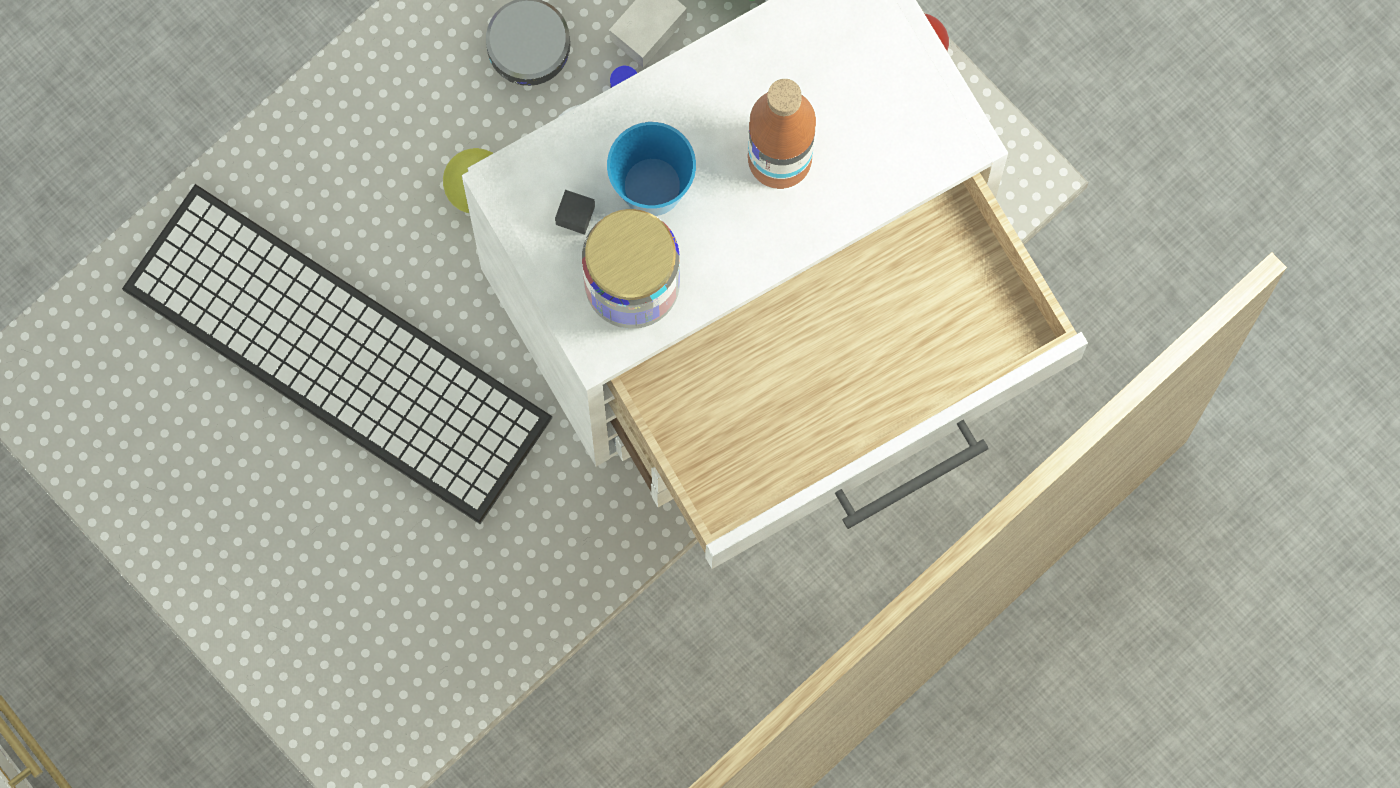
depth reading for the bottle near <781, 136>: 4.2 m
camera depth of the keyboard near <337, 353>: 4.7 m
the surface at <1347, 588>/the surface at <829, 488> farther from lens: the surface at <1347, 588>
